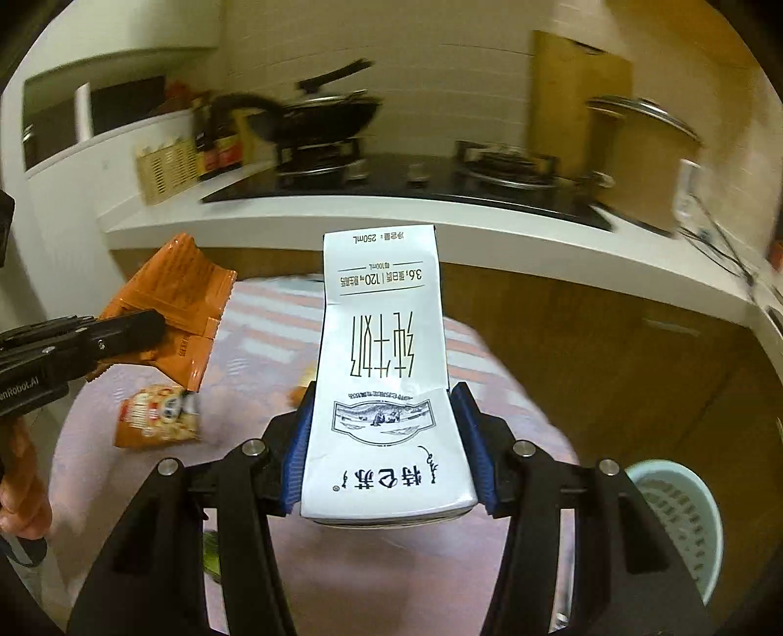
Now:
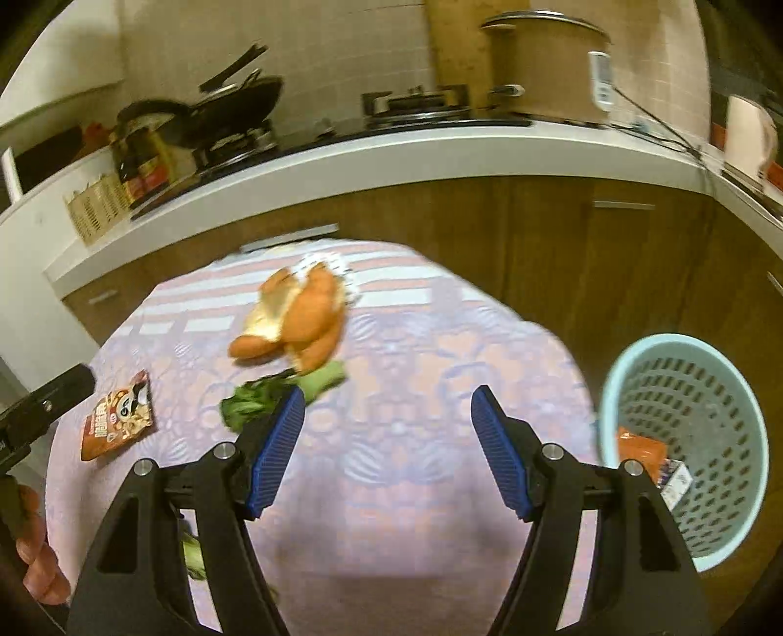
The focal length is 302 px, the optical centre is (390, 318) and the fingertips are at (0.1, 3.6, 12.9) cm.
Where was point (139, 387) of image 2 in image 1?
[187, 394]
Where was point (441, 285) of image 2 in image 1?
[493, 383]
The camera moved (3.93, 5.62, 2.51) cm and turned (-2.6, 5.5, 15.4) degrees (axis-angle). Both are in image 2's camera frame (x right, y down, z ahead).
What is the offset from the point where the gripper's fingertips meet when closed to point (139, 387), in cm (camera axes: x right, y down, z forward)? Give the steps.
Same point in image 1: (187, 394)
Lens distortion: too large to triangulate
Depth by eye ≈ 21.7 cm
Right of the camera ≈ -25.1 cm
Down from the camera ≈ 6.9 cm
Offset = (right, down, depth) - fingertips = (-25.1, 6.9, 21.7) - (0.1, 3.6, 12.9) = (-25.2, 3.3, 8.8) cm
Between the fingers? no
